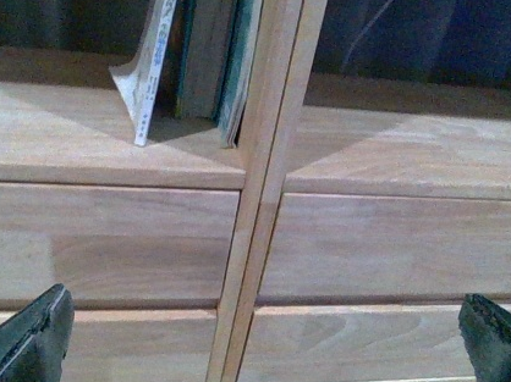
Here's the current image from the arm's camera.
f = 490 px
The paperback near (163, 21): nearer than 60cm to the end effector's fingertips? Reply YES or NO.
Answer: YES
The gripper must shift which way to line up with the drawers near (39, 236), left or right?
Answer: Going by the photo, left.
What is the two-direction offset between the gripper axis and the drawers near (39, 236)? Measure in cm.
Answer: It's 16.7cm to the left and 16.8cm down.
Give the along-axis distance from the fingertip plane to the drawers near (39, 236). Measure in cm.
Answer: 27.8cm more.
